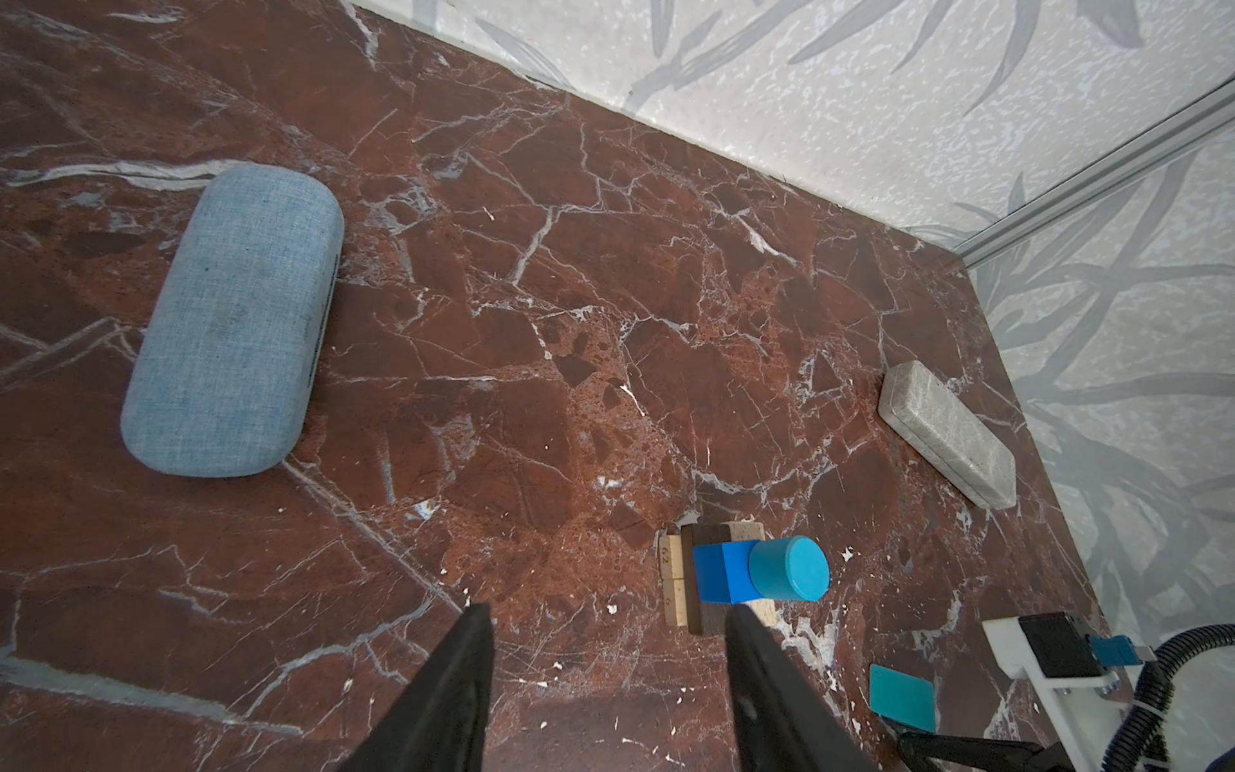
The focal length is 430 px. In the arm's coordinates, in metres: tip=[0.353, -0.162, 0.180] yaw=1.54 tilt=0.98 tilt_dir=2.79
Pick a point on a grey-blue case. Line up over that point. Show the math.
Grey-blue case: pixel (233, 320)
Going straight down, the gripper lands at: (473, 618)
Offset right in the picture ≈ -0.130 m
Offset up in the picture ≈ 0.117 m
Picture right, in the arm's axes = (cos(yaw), sin(yaw)) = (cos(1.54), sin(1.54)) = (0.031, 1.000)
Picture up, in the arm's axes = (-sin(yaw), cos(yaw)) = (-1.000, 0.031)
Move = offset right × picture right + offset up × picture up = -0.130 × (0.031, 1.000) + 0.117 × (-1.000, 0.031) = (-0.121, -0.126) m
Goal = tip + move = (0.353, -0.162) + (-0.121, -0.126) = (0.232, -0.288) m
Length of the move = √((-0.121)² + (-0.126)²) = 0.175 m
Already lined up (within 0.02 m)? 0.175 ≥ 0.02, so no
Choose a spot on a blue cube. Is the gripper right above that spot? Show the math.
Blue cube: pixel (718, 574)
Going straight down, the gripper lands at: (473, 618)
Offset right in the picture ≈ 0.123 m
Offset up in the picture ≈ 0.020 m
Picture right, in the arm's axes = (cos(yaw), sin(yaw)) = (cos(1.54), sin(1.54)) = (0.031, 1.000)
Picture up, in the arm's axes = (-sin(yaw), cos(yaw)) = (-1.000, 0.031)
Move = offset right × picture right + offset up × picture up = 0.123 × (0.031, 1.000) + 0.020 × (-1.000, 0.031) = (-0.016, 0.124) m
Goal = tip + move = (0.353, -0.162) + (-0.016, 0.124) = (0.337, -0.038) m
Length of the move = √((-0.016)² + 0.124²) = 0.125 m
Lined up (within 0.02 m)? 0.125 ≥ 0.02, so no
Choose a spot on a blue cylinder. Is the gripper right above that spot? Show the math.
Blue cylinder: pixel (788, 568)
Going straight down, the gripper lands at: (473, 618)
Offset right in the picture ≈ 0.138 m
Offset up in the picture ≈ 0.021 m
Picture right, in the arm's axes = (cos(yaw), sin(yaw)) = (cos(1.54), sin(1.54)) = (0.031, 1.000)
Picture up, in the arm's axes = (-sin(yaw), cos(yaw)) = (-1.000, 0.031)
Move = offset right × picture right + offset up × picture up = 0.138 × (0.031, 1.000) + 0.021 × (-1.000, 0.031) = (-0.017, 0.139) m
Goal = tip + move = (0.353, -0.162) + (-0.017, 0.139) = (0.336, -0.023) m
Length of the move = √((-0.017)² + 0.139²) = 0.140 m
Lined up (within 0.02 m)? 0.140 ≥ 0.02, so no
